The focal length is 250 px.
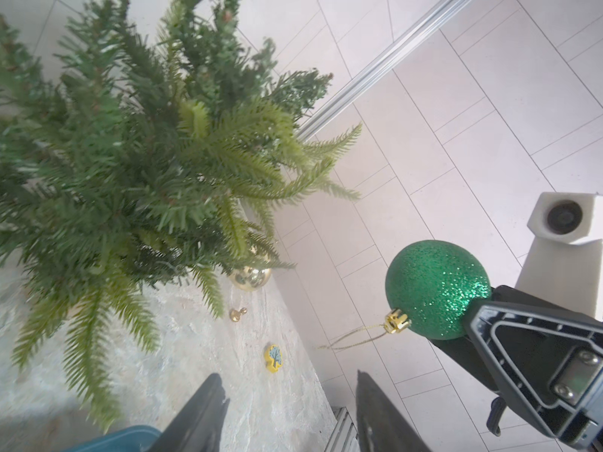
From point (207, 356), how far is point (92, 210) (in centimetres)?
34.5

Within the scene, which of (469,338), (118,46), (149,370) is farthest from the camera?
(149,370)

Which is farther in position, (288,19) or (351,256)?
(351,256)

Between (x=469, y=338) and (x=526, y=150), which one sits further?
(x=526, y=150)

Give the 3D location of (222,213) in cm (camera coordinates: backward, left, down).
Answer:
(-17.7, 5.6, -0.7)

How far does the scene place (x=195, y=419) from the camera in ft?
0.21

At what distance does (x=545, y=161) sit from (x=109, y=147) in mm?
768

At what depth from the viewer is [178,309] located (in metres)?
0.44

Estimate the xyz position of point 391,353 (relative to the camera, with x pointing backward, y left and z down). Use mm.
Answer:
(-683, -241, 326)

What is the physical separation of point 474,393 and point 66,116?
848 mm

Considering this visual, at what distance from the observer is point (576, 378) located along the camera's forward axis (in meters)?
0.14

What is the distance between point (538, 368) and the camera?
0.15 metres

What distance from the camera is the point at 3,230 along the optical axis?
15.1cm

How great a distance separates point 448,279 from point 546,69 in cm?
69.7

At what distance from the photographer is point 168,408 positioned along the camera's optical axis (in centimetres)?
34.8

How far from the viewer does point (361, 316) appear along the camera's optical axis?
713 mm

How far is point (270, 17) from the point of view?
17.84 inches
